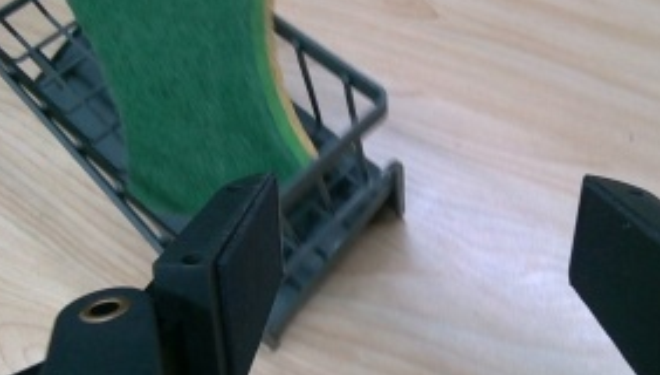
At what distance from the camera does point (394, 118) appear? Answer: 296 millimeters
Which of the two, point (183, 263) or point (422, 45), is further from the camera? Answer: point (422, 45)
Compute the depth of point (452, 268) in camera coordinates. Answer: 247 millimeters
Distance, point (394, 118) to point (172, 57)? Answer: 140 millimeters
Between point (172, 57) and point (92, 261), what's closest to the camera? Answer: point (172, 57)
